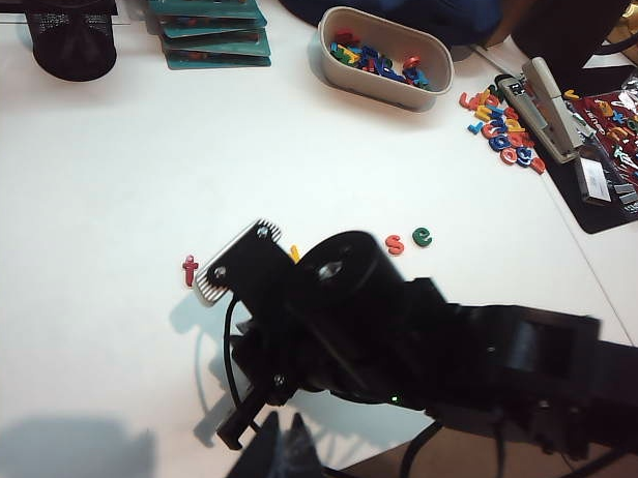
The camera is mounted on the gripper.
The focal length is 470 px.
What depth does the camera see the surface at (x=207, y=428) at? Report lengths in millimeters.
411mm.
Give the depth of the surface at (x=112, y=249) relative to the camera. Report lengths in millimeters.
456mm.
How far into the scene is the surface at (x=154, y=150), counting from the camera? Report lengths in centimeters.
51.7cm.
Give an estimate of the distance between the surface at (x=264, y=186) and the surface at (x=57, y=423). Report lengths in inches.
11.7in.
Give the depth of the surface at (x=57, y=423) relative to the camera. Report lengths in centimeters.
38.2cm.
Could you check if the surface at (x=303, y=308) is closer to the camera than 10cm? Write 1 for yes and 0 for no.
0
